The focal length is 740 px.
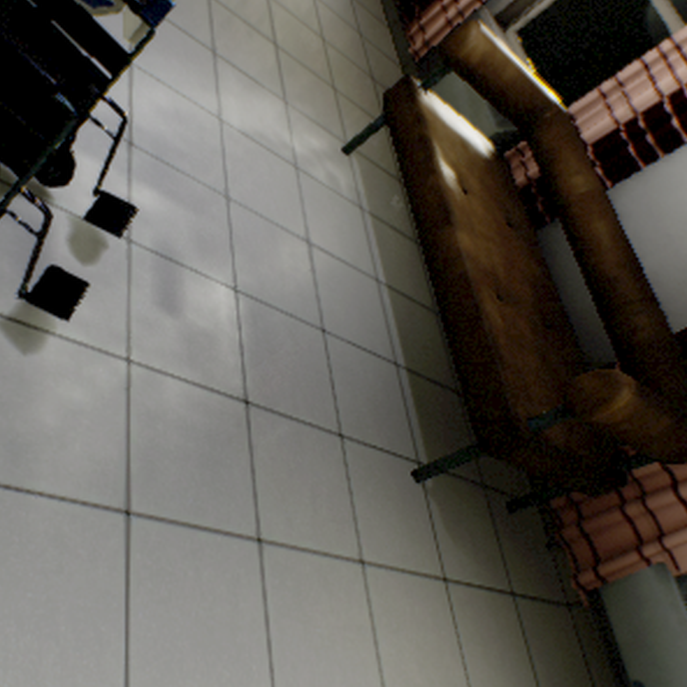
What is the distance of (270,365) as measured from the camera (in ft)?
9.28

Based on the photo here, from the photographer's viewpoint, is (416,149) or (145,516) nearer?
(145,516)

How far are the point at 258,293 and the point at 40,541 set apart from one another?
57.6 inches

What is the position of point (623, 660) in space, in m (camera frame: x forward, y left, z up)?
(3.39, -1.16, -1.35)

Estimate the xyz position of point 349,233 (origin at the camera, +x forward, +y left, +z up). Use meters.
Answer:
(3.85, 0.00, 0.57)

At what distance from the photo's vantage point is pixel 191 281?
270cm

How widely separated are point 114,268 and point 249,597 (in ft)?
3.76

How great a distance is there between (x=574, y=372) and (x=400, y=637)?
1567mm

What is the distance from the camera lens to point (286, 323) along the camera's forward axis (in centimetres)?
304

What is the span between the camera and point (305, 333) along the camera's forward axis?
3113 mm

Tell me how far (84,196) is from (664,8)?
3.71 meters

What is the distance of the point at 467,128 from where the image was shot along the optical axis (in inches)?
168

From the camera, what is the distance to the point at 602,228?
3818 mm

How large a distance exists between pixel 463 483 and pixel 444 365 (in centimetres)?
68

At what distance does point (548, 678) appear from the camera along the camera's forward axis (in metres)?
3.29

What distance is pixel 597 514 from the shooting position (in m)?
3.61

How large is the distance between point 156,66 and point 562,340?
90.2 inches

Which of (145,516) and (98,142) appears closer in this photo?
(145,516)

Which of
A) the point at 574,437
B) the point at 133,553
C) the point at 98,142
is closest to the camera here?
the point at 133,553

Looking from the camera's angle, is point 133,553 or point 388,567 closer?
point 133,553

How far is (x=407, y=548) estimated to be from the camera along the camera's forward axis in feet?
9.67

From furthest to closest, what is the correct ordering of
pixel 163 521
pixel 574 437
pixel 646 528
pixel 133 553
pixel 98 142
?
pixel 646 528 > pixel 574 437 > pixel 98 142 > pixel 163 521 > pixel 133 553

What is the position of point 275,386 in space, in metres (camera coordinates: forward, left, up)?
(2.79, 0.28, -0.16)
